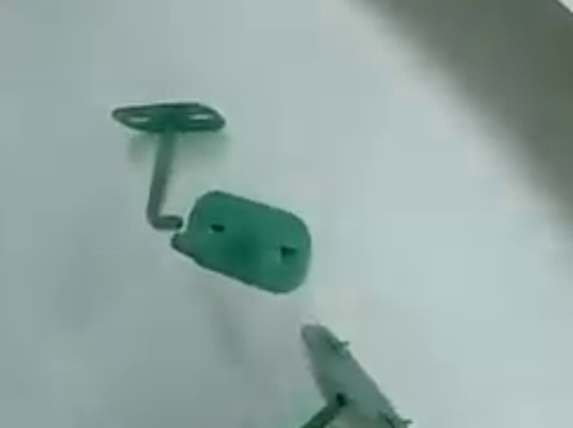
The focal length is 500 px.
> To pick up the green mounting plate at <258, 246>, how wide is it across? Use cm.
roughly 2.4 centimeters
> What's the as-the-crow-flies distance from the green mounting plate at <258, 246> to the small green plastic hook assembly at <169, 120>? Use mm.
roughly 65 millimeters
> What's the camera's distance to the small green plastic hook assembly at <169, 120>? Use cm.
roughly 16.9 centimeters
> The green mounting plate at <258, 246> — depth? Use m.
roughly 0.151 meters
